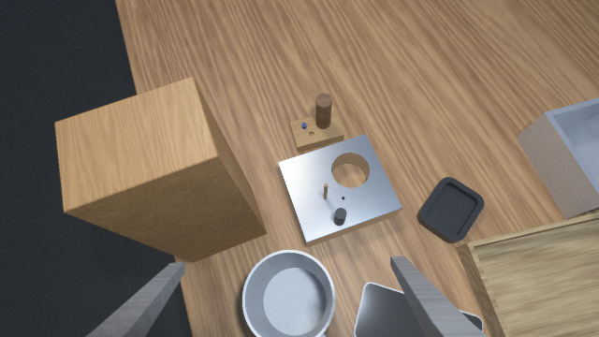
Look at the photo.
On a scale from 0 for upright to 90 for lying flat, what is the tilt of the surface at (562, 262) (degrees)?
90°
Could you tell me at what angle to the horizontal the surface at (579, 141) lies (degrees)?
0°
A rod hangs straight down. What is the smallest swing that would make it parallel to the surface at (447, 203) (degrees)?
90°
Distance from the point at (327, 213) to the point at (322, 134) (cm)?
13 cm
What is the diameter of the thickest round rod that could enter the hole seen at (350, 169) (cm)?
5 cm
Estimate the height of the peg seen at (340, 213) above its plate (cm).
4 cm
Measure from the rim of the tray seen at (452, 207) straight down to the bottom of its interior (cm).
1 cm
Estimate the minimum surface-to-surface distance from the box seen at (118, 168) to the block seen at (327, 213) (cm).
5 cm
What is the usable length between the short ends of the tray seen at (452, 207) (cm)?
6 cm
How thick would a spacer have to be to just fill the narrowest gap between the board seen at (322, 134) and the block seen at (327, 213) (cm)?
2 cm
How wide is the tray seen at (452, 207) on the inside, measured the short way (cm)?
5 cm
